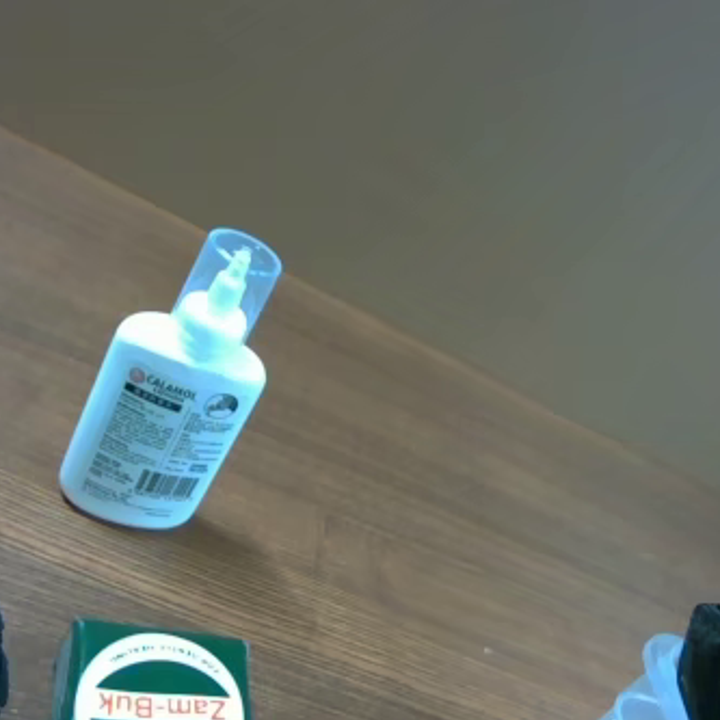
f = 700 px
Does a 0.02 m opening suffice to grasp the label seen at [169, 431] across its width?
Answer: No.
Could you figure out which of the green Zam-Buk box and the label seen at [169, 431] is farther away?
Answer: The label.
